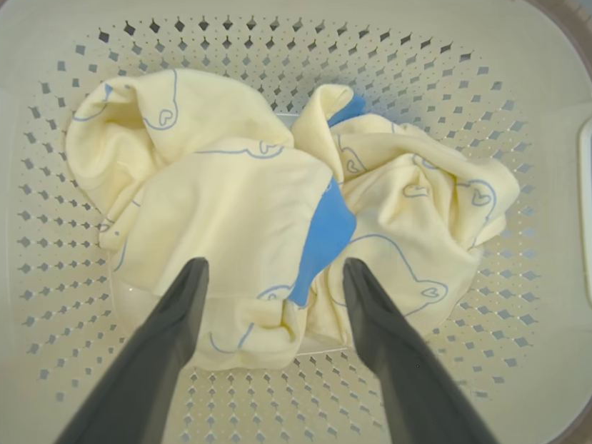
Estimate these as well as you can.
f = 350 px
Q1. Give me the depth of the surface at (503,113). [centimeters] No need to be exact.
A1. 21 cm

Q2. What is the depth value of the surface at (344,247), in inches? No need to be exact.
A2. 8 in

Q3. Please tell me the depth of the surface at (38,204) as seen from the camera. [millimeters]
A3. 162 mm

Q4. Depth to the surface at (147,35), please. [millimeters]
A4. 168 mm

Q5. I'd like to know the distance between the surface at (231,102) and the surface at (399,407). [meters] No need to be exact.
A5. 0.18 m

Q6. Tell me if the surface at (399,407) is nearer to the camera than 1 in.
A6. no

